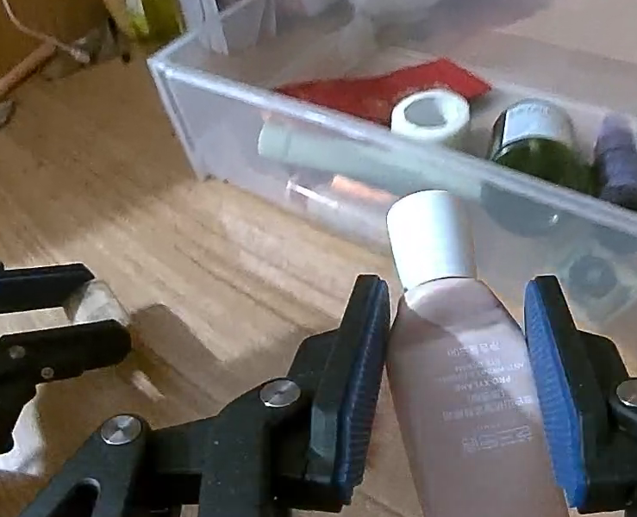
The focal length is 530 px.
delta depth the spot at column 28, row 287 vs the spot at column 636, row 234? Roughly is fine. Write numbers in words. three inches
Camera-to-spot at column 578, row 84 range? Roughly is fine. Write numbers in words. ten inches
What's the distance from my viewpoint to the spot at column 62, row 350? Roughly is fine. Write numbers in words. seven inches
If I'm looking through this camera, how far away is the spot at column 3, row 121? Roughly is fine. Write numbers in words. sixteen inches
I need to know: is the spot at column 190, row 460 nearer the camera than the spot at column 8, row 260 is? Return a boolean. true
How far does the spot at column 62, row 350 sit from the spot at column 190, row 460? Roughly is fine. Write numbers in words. five inches
